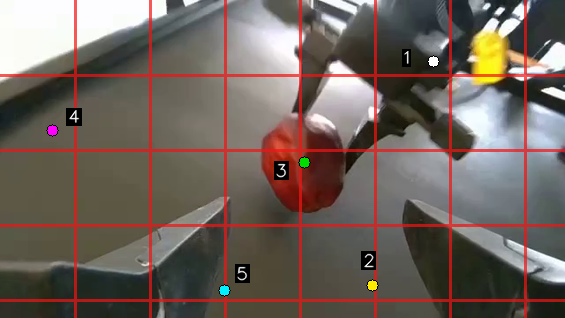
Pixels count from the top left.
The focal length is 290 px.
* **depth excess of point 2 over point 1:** 3 inches
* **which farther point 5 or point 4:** point 4
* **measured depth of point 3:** 8 inches
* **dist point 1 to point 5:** 8 inches
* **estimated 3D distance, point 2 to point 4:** 12 inches
